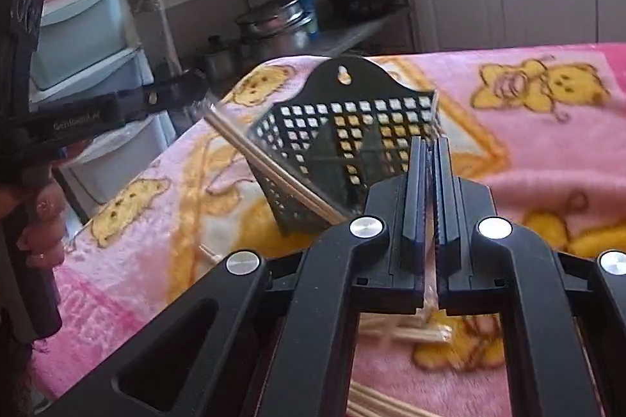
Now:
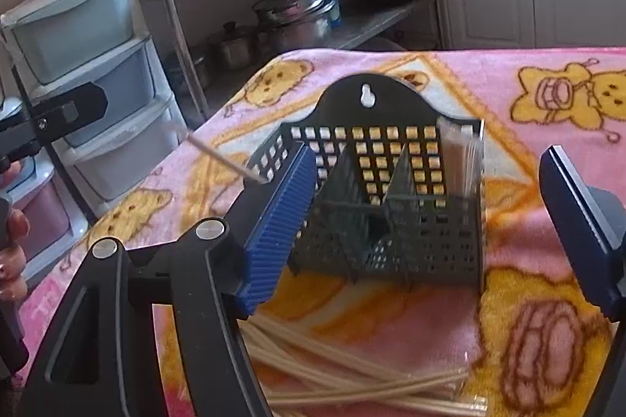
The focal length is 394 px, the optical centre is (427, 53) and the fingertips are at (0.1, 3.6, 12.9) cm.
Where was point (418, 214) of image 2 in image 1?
[388, 178]
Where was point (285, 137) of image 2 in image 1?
[276, 114]
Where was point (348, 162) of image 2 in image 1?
[329, 134]
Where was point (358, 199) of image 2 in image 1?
[338, 169]
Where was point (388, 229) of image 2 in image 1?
[364, 194]
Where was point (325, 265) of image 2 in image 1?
[308, 225]
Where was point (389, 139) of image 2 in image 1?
[362, 112]
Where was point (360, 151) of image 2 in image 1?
[339, 125]
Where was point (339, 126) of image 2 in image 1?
[321, 104]
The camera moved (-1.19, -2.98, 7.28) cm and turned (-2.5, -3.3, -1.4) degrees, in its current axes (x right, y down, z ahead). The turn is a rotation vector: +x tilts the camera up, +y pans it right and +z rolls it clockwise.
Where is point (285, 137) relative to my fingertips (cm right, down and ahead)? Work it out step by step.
Match in image 1: (276, 114)
Lens distortion: small
Corrected for the turn = (276, 114) rotated by (2.5, 3.3, 1.4) degrees = (301, 92)
Shift in y = 92 − 137 = -45 px
Pixels from centre = 92 − 53 = 39 px
Depth = (focal length × move down − pixels from centre × move ahead) ÷ shift = (394 × (-2.98) − 39 × 7.28) ÷ (-45) = (-1174.12 − 283.92) ÷ (-45) = -1458.04 ÷ (-45) = 32.4 cm
Right of the camera ≈ -12.5 cm
Down from the camera ≈ 7.3 cm
From the fingertips = (right, down, depth) − fingertips = (-12.5, 7.3, 32.4) − (0.1, 3.6, 12.9) = (-12.6, 3.7, 19.5) cm
If I closed now, would that point be between the fingertips? no
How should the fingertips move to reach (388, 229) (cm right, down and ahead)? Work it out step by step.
Match in image 1: (364, 194)
Lens distortion: too large to triangulate
Estimated depth ≈ 25.9 cm
Right of the camera ≈ -2.7 cm
Down from the camera ≈ 12.6 cm
From the fingertips = (right, down, depth) − fingertips = (-2.7, 12.6, 25.9) − (0.1, 3.6, 12.9) = (-2.8, 9.0, 13.0) cm
If I closed now, would that point be between the fingertips? no
